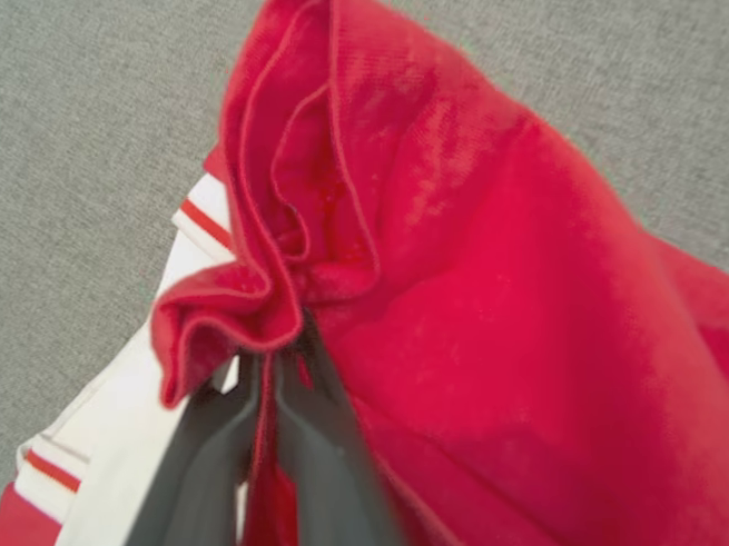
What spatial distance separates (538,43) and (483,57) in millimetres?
14

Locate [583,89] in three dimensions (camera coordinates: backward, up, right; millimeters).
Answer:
(-158, 48, 56)

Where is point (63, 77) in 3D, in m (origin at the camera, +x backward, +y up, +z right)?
(-0.190, 0.076, -0.114)

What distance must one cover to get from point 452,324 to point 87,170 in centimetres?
13.4

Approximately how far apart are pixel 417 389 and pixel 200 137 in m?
0.10

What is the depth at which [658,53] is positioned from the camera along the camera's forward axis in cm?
15.8

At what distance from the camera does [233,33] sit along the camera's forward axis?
18.1 cm

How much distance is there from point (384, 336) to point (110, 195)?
0.11m

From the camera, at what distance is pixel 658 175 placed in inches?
5.87

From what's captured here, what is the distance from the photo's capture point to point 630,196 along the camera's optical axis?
14.9 centimetres

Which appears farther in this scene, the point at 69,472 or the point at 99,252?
the point at 99,252

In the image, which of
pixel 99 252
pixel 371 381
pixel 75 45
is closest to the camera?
pixel 371 381

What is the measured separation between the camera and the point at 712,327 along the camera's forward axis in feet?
0.42

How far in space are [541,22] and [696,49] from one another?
0.125 feet

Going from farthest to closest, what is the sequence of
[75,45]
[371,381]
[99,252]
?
[75,45]
[99,252]
[371,381]

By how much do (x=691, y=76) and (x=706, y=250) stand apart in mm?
46

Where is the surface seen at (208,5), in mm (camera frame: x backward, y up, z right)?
(-186, 96, -54)

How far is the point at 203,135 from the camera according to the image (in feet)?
0.57

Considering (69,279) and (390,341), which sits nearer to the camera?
(390,341)

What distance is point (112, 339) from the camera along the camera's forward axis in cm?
16.2

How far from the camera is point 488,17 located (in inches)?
6.63

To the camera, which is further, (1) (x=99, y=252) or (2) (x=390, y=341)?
(1) (x=99, y=252)

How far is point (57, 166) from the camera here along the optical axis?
181 mm
